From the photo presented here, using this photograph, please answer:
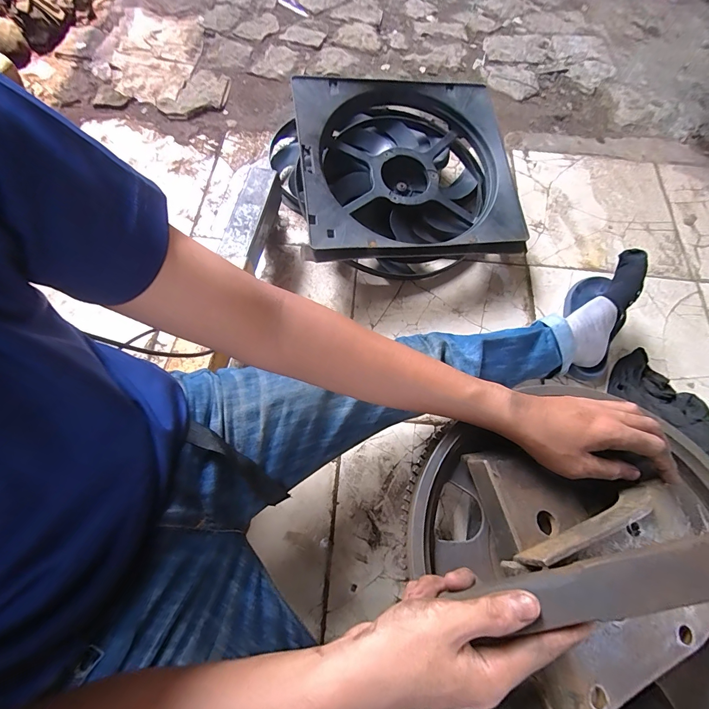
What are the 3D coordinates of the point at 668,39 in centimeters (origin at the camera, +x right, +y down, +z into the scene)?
(109.7, -110.0, 126.4)

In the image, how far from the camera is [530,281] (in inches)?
33.73

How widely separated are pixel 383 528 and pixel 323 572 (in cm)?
11.9

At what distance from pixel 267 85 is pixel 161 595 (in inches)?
50.30

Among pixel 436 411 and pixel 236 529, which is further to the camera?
pixel 236 529

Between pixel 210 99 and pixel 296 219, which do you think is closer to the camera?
pixel 296 219

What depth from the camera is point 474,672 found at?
0.697ft

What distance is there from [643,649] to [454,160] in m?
1.034

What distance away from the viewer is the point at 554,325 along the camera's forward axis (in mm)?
684

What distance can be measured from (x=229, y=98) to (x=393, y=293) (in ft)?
2.582

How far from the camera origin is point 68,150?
189mm

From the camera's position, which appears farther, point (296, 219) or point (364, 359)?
point (296, 219)

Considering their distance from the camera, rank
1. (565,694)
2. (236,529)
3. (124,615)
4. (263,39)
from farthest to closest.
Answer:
(263,39)
(236,529)
(124,615)
(565,694)

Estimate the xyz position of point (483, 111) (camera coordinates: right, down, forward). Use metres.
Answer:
(0.301, -0.568, 0.847)

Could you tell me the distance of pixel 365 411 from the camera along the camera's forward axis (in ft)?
1.646

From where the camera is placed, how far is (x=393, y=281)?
0.833 metres

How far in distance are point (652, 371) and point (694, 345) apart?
13.7cm

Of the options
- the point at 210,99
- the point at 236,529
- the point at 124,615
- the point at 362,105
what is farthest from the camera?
the point at 210,99

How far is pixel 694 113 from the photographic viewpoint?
42.26 inches

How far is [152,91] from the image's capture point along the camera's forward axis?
40.23 inches

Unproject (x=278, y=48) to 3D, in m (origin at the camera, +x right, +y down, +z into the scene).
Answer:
(-0.237, -0.954, 1.132)

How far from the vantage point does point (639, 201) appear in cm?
95.9

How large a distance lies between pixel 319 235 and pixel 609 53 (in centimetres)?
125.9
